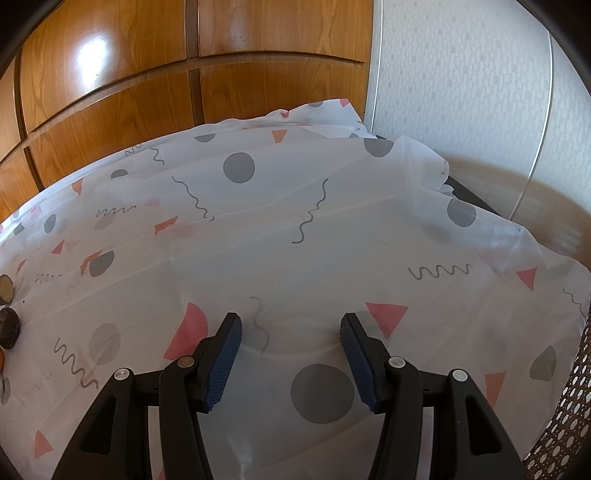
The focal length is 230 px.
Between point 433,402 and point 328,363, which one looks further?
point 328,363

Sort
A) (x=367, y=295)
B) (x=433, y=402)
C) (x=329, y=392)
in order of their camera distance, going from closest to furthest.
1. (x=433, y=402)
2. (x=329, y=392)
3. (x=367, y=295)

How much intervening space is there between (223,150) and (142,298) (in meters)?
0.209

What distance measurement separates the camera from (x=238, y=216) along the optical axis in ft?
0.629

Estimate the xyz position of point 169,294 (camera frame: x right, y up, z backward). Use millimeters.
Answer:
(-80, -25, -134)

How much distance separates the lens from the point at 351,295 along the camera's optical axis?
0.138 meters

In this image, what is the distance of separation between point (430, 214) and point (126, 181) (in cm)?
35.7

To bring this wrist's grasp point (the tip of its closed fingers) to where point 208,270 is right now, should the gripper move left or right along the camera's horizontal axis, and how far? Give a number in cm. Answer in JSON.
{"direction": "left", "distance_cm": 5.8}

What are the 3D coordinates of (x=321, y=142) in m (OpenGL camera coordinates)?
(0.030, 0.109, -0.195)

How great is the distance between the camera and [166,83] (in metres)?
0.264

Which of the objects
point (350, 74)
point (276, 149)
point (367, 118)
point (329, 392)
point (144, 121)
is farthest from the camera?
point (367, 118)

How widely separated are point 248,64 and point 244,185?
302mm

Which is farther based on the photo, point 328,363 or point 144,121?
point 144,121

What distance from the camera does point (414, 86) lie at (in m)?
0.313

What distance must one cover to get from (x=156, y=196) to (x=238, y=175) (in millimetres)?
102

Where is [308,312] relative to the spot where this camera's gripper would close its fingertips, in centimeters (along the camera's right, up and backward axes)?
(1.0, 0.4, 0.0)

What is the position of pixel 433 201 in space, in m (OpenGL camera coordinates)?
(0.137, 0.054, -0.182)

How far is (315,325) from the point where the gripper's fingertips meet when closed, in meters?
0.014

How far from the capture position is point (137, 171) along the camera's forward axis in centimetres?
23.7

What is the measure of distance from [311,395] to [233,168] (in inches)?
7.74

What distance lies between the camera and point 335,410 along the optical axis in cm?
8.9

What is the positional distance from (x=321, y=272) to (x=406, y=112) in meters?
0.449

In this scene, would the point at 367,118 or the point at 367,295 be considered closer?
the point at 367,295

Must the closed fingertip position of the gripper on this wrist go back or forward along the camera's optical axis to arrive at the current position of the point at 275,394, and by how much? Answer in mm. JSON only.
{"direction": "back", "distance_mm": 34}

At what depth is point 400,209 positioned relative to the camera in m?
0.204

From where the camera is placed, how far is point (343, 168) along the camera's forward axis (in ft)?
0.652

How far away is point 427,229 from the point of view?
0.618 ft
